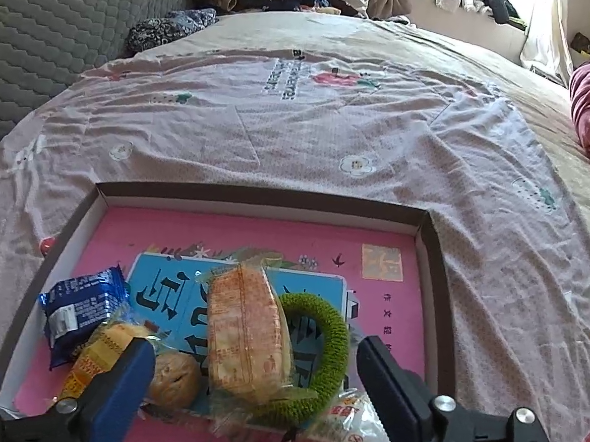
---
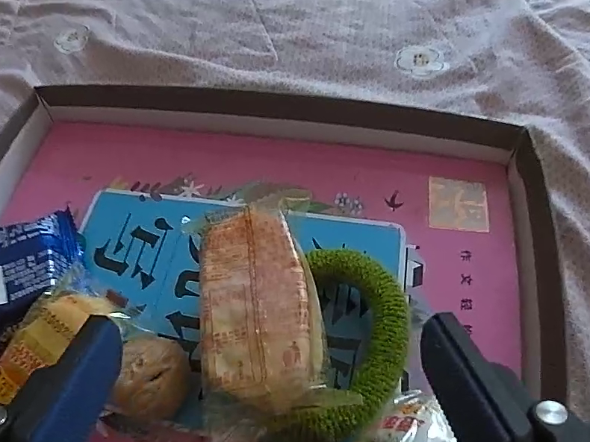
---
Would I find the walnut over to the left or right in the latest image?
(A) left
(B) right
A

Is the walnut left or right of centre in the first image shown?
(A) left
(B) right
A

